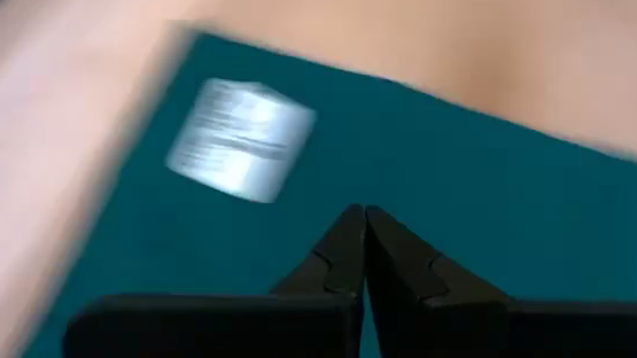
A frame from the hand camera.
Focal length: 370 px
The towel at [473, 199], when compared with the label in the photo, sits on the right.
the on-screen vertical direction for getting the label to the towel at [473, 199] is down
